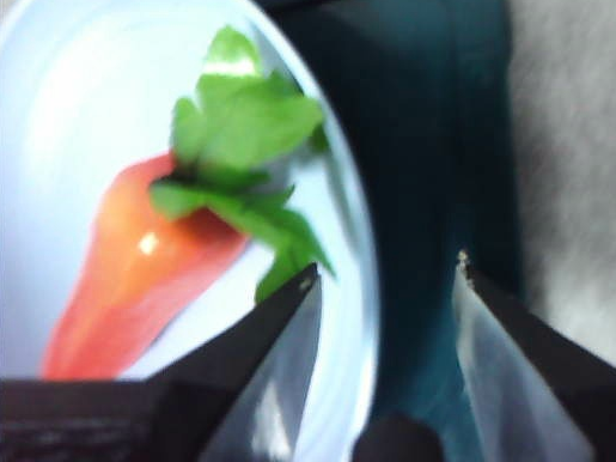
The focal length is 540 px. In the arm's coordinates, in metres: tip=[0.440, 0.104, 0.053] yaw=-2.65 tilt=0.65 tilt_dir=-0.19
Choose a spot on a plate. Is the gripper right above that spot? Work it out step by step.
Plate: at (104, 43)
Going straight down, the gripper lands at: (447, 282)
Offset right in the image ≈ -0.124 m
Offset up in the image ≈ 0.076 m
Image right, in the arm's axes = (cos(yaw), sin(yaw)) = (cos(-2.65), sin(-2.65)) = (-0.882, -0.472)
Image up, in the arm's axes = (-sin(yaw), cos(yaw)) = (0.472, -0.882)
Move = offset right × image right + offset up × image up = -0.124 × (-0.882, -0.472) + 0.076 × (0.472, -0.882) = (0.145, -0.009) m
New position = tip + move = (0.440, 0.104) + (0.145, -0.009) = (0.585, 0.095) m
Length of the move = √(0.145² + (-0.009)²) = 0.145 m
Lined up (within 0.02 m)? 0.145 ≥ 0.02, so no
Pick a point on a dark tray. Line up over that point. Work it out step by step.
Dark tray: at (396, 22)
Going straight down, the gripper lands at: (447, 282)
Offset right in the image ≈ -0.012 m
Offset up in the image ≈ 0.072 m
Image right, in the arm's axes = (cos(yaw), sin(yaw)) = (cos(-2.65), sin(-2.65)) = (-0.882, -0.472)
Image up, in the arm's axes = (-sin(yaw), cos(yaw)) = (0.472, -0.882)
Move = offset right × image right + offset up × image up = -0.012 × (-0.882, -0.472) + 0.072 × (0.472, -0.882) = (0.045, -0.058) m
New position = tip + move = (0.440, 0.104) + (0.045, -0.058) = (0.485, 0.046) m
Length of the move = √(0.045² + (-0.058)²) = 0.073 m
Lined up to begin with (within 0.02 m)? 0.073 ≥ 0.02, so no
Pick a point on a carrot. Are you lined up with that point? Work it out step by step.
Carrot: at (148, 263)
Going straight down, the gripper lands at: (447, 282)
Offset right in the image ≈ -0.073 m
Offset up in the image ≈ 0.004 m
Image right, in the arm's axes = (cos(yaw), sin(yaw)) = (cos(-2.65), sin(-2.65)) = (-0.882, -0.472)
Image up, in the arm's axes = (-sin(yaw), cos(yaw)) = (0.472, -0.882)
Move = offset right × image right + offset up × image up = -0.073 × (-0.882, -0.472) + 0.004 × (0.472, -0.882) = (0.066, 0.031) m
New position = tip + move = (0.440, 0.104) + (0.066, 0.031) = (0.506, 0.135) m
Length of the move = √(0.066² + 0.031²) = 0.073 m
Lined up (within 0.02 m)? 0.073 ≥ 0.02, so no
